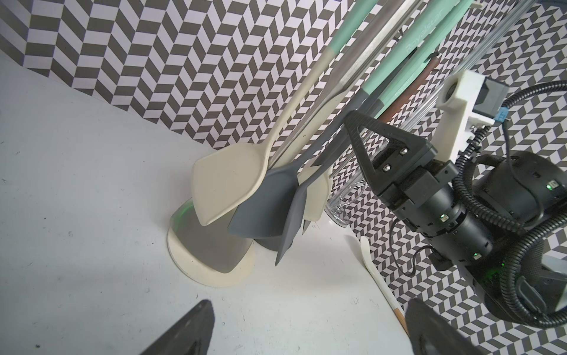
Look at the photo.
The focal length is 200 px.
Taken left-right from the claw, the cream round-based utensil rack @ 193,264 is located fifteen centimetres to the left.
In the pointing direction, the distance still to close between the jaws and the cream round-based utensil rack @ 193,264 is fourteen centimetres.
